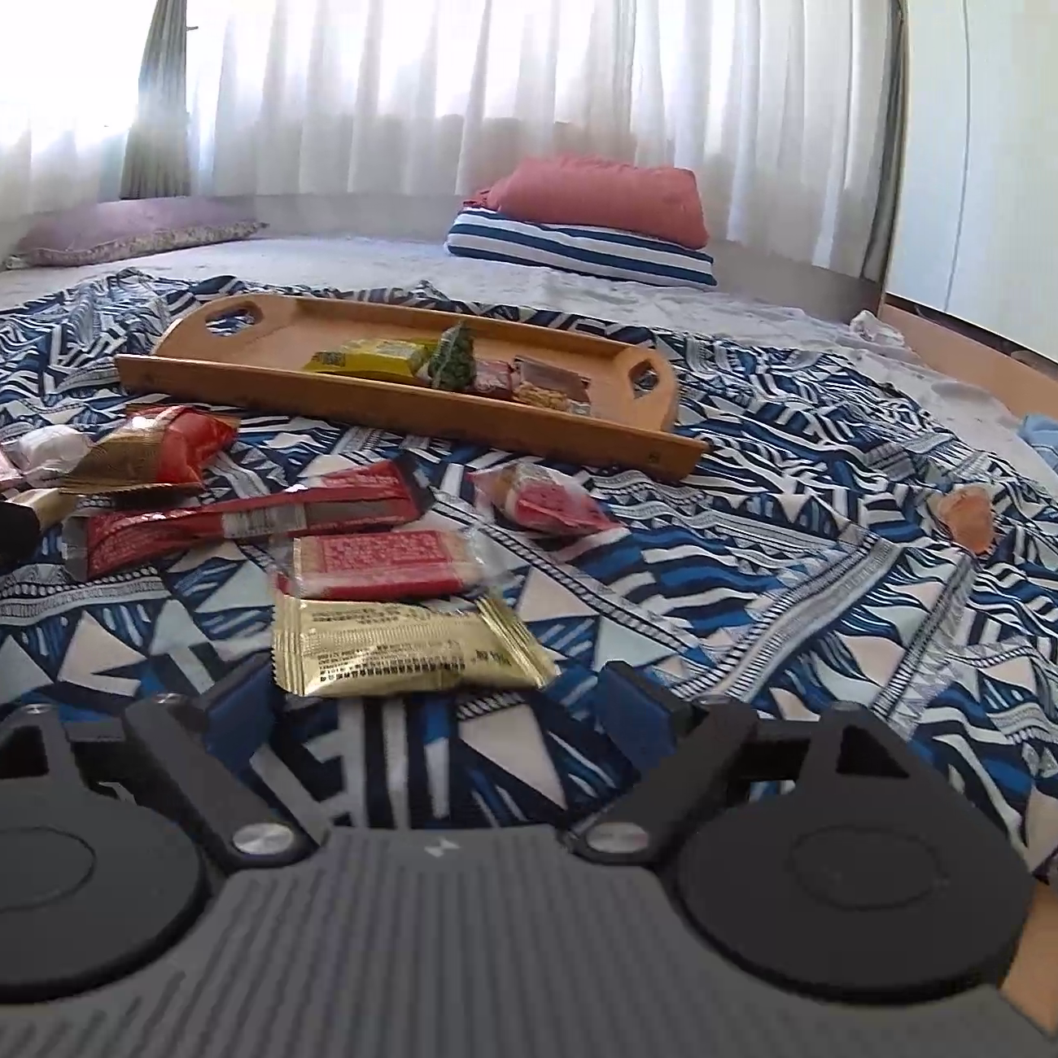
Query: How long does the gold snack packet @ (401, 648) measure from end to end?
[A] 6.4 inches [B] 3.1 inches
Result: [B]
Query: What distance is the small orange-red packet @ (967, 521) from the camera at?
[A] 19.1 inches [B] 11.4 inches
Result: [B]
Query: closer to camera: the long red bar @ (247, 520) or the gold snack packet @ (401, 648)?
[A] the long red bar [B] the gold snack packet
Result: [B]
